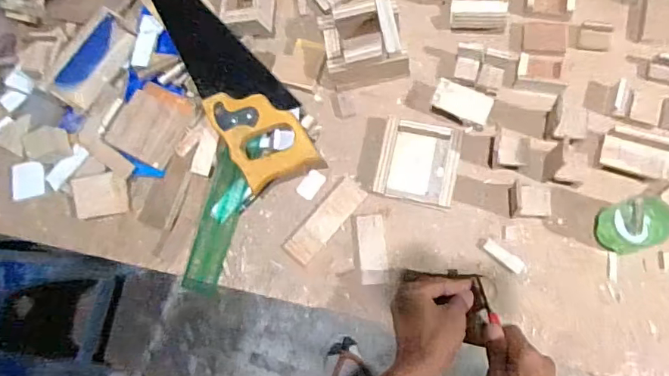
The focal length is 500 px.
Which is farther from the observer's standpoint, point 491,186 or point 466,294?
point 491,186

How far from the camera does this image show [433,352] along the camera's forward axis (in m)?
0.480

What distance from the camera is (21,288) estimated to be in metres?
1.186

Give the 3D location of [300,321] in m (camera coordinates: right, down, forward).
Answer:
(-0.092, 0.365, 1.385)

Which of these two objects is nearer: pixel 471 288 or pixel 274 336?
pixel 471 288

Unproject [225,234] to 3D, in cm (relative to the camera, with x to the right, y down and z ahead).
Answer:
(-13.6, 5.9, 64.3)

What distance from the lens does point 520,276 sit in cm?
58.2

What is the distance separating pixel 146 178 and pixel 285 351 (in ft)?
2.783

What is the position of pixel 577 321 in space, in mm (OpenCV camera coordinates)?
(282, 155, 568)

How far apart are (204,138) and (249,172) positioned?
0.094 m

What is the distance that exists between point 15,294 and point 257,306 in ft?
1.842

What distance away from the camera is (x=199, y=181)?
658 mm

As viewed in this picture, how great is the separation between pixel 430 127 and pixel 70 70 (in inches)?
18.16

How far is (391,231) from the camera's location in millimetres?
609

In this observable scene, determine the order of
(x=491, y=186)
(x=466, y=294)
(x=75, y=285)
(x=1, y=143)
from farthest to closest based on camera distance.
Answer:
(x=75, y=285) > (x=1, y=143) > (x=491, y=186) > (x=466, y=294)

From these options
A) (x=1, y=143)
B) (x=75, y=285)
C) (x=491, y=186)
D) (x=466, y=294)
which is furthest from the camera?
(x=75, y=285)

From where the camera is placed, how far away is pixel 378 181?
61.4 centimetres

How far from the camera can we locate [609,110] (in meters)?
0.607

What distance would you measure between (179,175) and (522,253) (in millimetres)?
437

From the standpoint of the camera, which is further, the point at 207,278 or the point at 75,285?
the point at 75,285

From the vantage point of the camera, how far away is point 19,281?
1172 mm

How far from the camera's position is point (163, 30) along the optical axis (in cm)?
68.7

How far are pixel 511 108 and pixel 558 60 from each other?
8.3 cm
